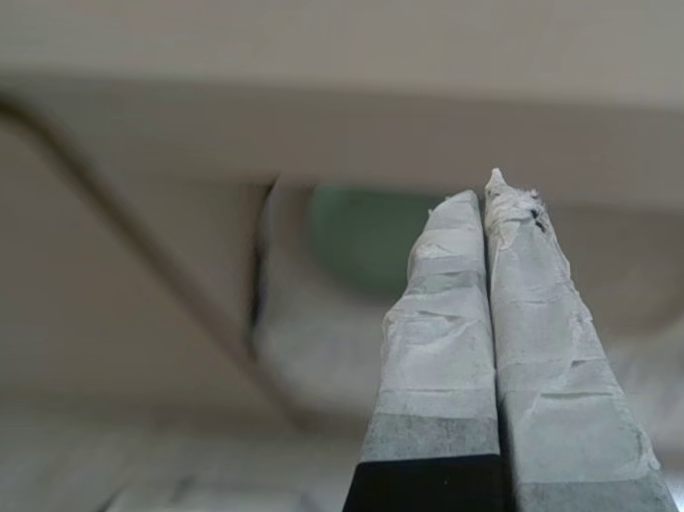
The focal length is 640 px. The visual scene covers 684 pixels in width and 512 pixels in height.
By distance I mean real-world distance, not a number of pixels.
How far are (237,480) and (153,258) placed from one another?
0.711 meters

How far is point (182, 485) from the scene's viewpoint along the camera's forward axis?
44.04 inches

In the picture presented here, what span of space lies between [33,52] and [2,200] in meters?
0.146

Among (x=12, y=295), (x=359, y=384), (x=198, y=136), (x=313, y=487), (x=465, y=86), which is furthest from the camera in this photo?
(x=313, y=487)

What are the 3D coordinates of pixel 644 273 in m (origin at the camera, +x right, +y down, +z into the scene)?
(0.328, 0.019, 0.656)

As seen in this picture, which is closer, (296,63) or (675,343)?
(296,63)

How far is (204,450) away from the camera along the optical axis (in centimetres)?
113.8

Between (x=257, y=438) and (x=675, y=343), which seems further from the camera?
(x=257, y=438)

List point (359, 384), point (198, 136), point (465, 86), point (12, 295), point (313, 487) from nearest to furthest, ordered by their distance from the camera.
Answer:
point (465, 86) → point (198, 136) → point (12, 295) → point (359, 384) → point (313, 487)

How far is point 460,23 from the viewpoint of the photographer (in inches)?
11.24

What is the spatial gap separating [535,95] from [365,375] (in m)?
0.507

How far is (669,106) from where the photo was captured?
9.85 inches

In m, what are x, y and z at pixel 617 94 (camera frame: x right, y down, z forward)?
(0.116, -0.069, 0.256)

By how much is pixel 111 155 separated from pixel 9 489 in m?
0.992

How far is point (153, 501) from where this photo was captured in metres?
1.115

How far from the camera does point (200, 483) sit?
43.92 inches

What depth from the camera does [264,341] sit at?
72.2 centimetres

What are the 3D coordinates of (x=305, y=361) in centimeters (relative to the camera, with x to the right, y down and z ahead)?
(-3.8, 11.8, 73.4)

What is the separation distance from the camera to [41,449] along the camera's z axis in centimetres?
118.4

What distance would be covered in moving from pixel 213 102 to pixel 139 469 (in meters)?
0.980

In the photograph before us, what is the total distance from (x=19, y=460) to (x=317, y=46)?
3.713 ft

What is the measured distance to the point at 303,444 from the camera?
43.94 inches

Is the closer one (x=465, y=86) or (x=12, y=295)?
(x=465, y=86)
